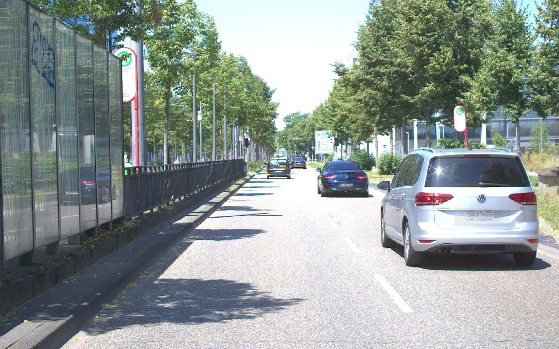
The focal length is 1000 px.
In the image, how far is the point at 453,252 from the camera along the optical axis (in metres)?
12.5

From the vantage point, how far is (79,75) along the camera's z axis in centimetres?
1228

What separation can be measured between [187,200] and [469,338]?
18.2m

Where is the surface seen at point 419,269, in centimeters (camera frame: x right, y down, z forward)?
(188, 130, 1322)

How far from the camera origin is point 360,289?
11.8 meters

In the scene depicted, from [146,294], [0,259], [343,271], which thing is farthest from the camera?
[343,271]

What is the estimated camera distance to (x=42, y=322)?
8.44 m

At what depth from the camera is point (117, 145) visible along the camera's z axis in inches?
591

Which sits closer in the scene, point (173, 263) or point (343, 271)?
point (343, 271)

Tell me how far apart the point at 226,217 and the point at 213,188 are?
9.03m

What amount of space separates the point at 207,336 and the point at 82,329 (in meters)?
1.08

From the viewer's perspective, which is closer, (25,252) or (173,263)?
(25,252)

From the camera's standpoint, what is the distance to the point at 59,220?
11.2 m

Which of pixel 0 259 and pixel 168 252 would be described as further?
pixel 168 252

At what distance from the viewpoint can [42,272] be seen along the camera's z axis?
10.1 m

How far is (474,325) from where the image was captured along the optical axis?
9.27 m

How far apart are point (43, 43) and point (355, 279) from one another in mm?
4924

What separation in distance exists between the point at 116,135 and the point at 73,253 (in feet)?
11.3

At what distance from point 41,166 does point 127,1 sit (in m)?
6.92

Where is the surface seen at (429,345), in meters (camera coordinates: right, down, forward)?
(1.26, 1.44, 8.30)

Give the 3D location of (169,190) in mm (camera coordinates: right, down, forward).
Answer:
(-2340, 407, 21461)

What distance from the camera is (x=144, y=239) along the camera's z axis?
1655cm

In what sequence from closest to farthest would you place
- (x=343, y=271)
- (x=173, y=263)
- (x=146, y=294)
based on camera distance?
(x=146, y=294), (x=343, y=271), (x=173, y=263)
